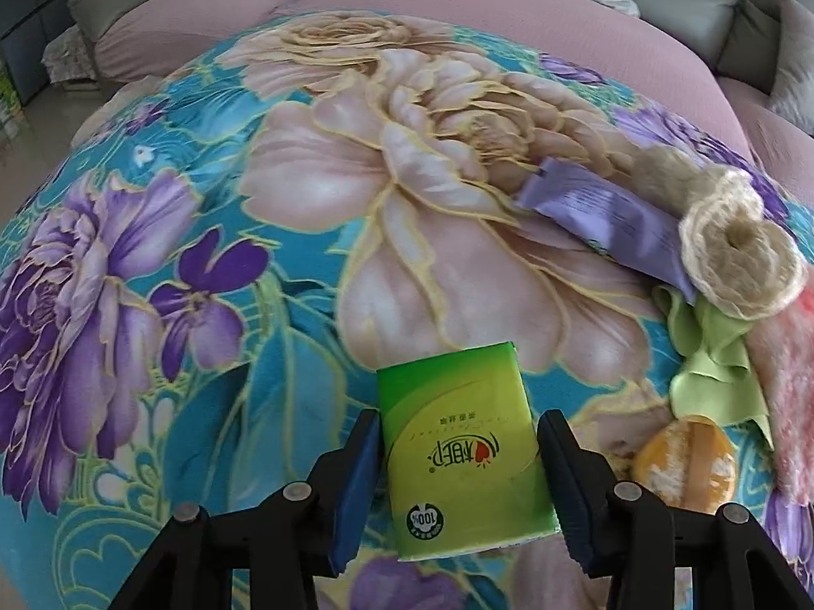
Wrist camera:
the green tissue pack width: 1.8 in
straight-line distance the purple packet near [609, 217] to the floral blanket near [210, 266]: 7.5 in
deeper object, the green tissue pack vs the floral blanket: the floral blanket
